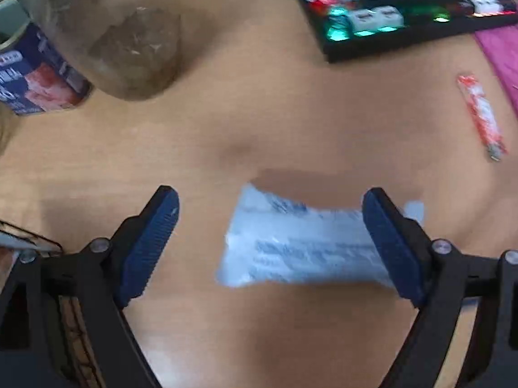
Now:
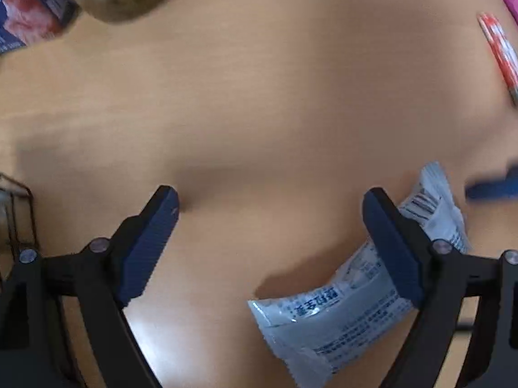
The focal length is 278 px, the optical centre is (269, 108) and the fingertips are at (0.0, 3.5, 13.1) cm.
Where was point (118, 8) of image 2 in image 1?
[132, 88]
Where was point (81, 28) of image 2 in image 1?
[97, 101]
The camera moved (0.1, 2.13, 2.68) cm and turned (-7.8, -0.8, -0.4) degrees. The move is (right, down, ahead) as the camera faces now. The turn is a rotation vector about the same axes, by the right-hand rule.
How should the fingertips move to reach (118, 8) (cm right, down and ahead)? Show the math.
In image 1: (132, 88)
Lens distortion: too large to triangulate
Depth ~ 13.6 cm
Right of the camera ~ -8.7 cm
Down from the camera ~ -5.8 cm
Offset = (right, down, depth) - fingertips = (-8.7, -5.8, 13.6) - (0.0, 3.5, 13.1) = (-8.7, -9.3, 0.5) cm
Between the fingers? no
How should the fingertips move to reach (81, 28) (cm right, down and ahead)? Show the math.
In image 1: (97, 101)
Lens distortion: too large to triangulate
Depth ~ 14.9 cm
Right of the camera ~ -12.5 cm
Down from the camera ~ -5.3 cm
Offset = (right, down, depth) - fingertips = (-12.5, -5.3, 14.9) - (0.0, 3.5, 13.1) = (-12.5, -8.8, 1.8) cm
Between the fingers? no
